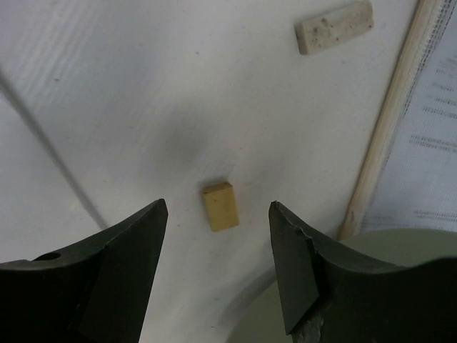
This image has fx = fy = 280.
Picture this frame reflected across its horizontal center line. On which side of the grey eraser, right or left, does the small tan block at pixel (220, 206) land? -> Left.
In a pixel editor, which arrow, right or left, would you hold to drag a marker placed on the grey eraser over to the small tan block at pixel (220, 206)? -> Left.
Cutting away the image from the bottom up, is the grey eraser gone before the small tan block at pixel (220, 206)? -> No.
